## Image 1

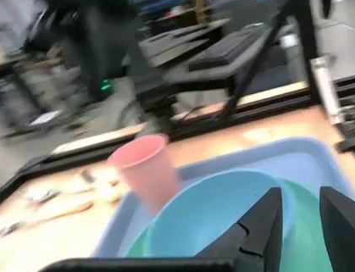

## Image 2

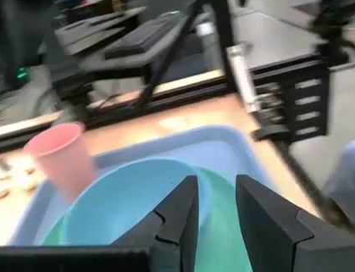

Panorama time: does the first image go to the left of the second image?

Yes.

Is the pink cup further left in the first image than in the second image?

No.

